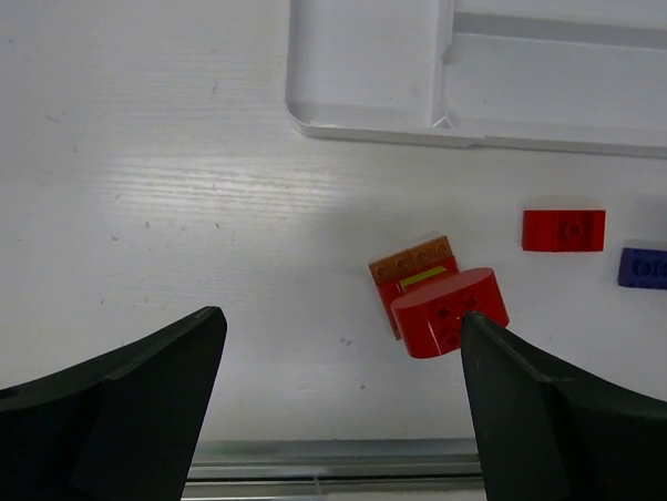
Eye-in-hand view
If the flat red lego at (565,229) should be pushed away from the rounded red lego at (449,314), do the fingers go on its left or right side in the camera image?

left

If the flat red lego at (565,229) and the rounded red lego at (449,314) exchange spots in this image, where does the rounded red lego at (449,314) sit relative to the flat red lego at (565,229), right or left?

right

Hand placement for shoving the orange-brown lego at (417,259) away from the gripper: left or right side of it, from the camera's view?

left

